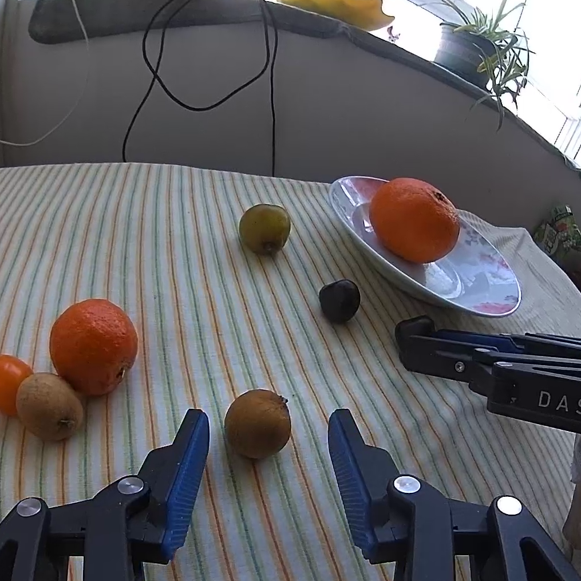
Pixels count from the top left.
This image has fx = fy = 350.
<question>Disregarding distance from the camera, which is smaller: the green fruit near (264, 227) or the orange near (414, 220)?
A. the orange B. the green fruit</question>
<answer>B. the green fruit</answer>
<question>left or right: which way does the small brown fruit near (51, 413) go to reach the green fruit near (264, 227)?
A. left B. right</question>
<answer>B. right</answer>
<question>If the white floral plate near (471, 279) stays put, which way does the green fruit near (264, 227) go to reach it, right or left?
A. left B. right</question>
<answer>B. right</answer>
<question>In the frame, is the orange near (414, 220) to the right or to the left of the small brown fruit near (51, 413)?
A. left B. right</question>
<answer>B. right</answer>
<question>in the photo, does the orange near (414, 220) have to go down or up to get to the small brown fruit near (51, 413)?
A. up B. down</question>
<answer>B. down</answer>
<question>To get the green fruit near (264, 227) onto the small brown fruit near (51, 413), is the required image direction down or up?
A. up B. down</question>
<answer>B. down</answer>
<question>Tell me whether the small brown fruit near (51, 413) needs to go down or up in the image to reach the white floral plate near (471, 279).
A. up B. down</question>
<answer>A. up</answer>
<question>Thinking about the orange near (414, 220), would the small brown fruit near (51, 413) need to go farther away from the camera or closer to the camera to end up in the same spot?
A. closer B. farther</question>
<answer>B. farther</answer>
